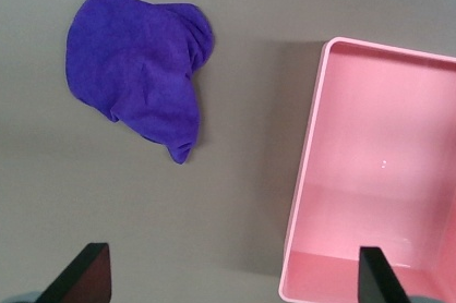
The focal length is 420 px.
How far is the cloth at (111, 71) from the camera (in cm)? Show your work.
True span ≈ 17.3 cm
Endpoints: (65, 63), (193, 85)
Span in pixels = √((193 − 65)² + (85 − 63)²) = 130 px
Depth = focal length × true span / span in pixels = 420 × 17.3 / 130 = 55.9 cm
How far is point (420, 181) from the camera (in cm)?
57.7
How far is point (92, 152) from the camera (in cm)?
57.9
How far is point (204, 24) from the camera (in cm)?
53.5
